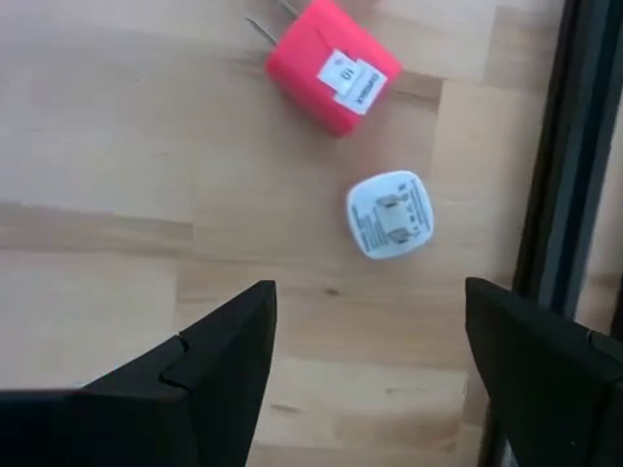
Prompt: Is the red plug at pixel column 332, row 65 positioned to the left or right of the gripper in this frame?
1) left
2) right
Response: 1

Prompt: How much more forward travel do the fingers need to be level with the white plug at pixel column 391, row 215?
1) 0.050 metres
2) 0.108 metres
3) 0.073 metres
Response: 1

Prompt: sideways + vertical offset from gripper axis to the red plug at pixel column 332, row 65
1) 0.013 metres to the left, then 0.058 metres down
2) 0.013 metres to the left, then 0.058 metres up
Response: 2

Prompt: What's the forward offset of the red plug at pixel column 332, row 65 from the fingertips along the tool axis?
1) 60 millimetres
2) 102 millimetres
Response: 1

